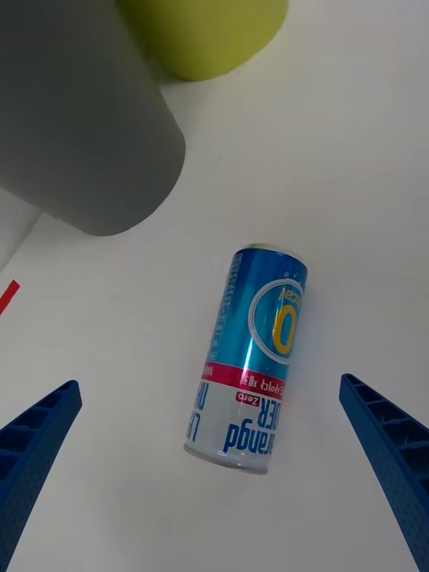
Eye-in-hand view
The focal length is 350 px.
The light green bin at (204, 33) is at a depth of 34.3 cm.
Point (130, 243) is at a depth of 34.9 cm.
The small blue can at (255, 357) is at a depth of 20.3 cm.
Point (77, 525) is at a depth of 26.5 cm.
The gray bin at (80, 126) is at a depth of 25.0 cm.
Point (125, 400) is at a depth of 28.6 cm.
